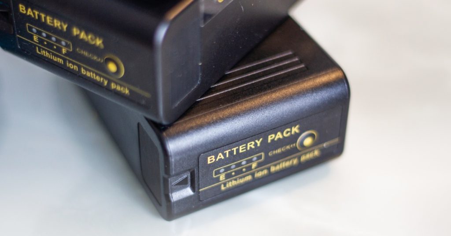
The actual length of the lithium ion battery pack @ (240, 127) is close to 3.0 inches.
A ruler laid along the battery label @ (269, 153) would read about 2.0 inches.
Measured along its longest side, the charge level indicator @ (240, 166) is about 0.7 inches.
